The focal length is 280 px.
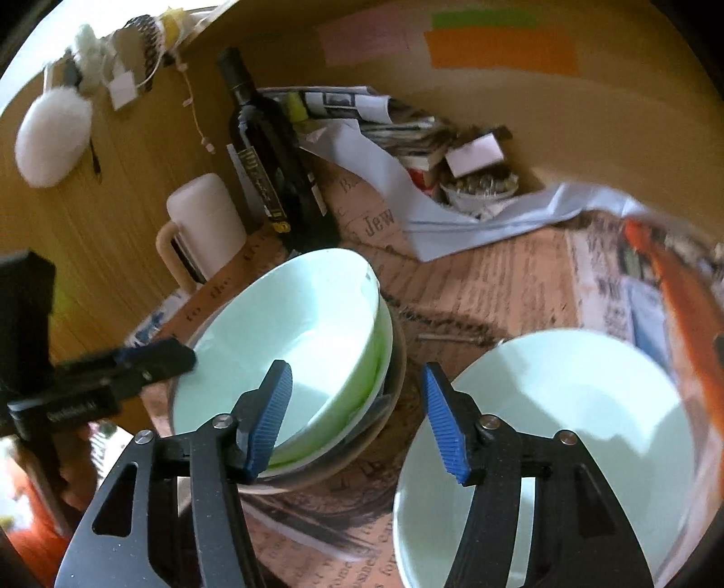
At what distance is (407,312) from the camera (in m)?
0.238

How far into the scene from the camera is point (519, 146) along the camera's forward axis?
297 millimetres

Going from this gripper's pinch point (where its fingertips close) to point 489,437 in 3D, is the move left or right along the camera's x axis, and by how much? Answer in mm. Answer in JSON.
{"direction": "right", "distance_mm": 38}

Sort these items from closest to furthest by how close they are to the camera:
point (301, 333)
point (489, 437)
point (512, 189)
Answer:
point (489, 437)
point (301, 333)
point (512, 189)

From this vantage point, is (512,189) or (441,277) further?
(512,189)

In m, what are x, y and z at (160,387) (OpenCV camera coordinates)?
(-0.212, 0.096, 0.241)

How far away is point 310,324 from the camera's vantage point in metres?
0.196

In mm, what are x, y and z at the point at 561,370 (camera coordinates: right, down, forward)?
(131, 44, 137)

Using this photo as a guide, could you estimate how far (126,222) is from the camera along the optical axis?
0.848 ft

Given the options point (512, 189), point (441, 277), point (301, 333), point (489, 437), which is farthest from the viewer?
point (512, 189)

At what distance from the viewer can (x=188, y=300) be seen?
303mm

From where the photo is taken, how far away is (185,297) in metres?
0.321

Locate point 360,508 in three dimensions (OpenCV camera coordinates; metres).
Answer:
(0.003, 0.119, 0.127)

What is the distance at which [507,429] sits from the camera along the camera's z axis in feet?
0.224

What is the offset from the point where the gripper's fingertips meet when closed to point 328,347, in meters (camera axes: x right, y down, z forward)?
(-0.018, -0.006, 0.050)

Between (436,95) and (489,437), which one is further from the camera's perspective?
(436,95)

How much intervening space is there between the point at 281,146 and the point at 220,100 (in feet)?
0.567

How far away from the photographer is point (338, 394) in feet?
0.332

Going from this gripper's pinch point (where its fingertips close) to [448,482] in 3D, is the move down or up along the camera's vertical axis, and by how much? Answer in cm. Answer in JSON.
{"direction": "down", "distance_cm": 5.7}

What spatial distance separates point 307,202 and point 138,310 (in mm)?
276

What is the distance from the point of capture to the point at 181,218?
0.275 meters

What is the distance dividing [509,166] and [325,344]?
0.359 metres

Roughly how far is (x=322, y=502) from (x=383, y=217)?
27.7cm

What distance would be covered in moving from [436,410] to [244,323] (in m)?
0.153

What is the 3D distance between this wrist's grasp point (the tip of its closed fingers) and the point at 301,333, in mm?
80

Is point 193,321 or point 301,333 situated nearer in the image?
point 301,333

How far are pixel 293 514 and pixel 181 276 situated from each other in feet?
0.942
